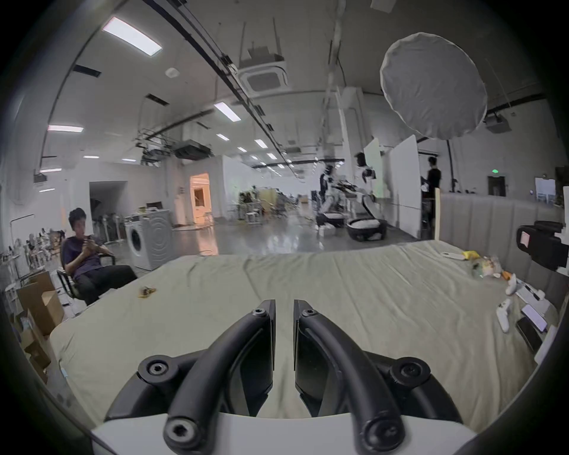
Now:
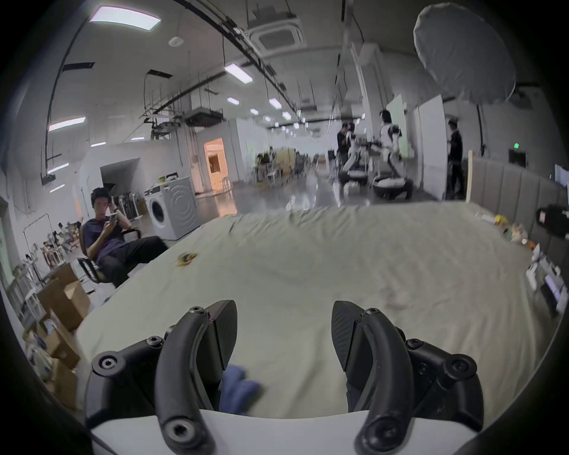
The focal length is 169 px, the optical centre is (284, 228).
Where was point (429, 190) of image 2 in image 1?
[405, 229]
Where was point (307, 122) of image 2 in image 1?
[292, 162]
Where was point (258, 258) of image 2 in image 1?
[203, 300]
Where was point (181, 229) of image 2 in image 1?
[156, 260]
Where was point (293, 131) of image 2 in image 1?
[279, 171]
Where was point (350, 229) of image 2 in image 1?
[297, 277]
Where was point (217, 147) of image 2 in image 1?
[203, 181]
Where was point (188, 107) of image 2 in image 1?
[179, 138]
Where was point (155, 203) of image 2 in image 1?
[134, 231]
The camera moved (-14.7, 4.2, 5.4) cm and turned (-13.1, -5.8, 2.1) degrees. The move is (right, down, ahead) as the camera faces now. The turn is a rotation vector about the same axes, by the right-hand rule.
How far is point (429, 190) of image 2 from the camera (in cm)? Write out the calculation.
In image 1: (405, 229)
Lens distortion: too large to triangulate
Depth by eye: about 241.4 cm
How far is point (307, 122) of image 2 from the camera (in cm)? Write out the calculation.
In image 1: (292, 162)
Lens distortion: too large to triangulate
Depth by eye: about 635.5 cm
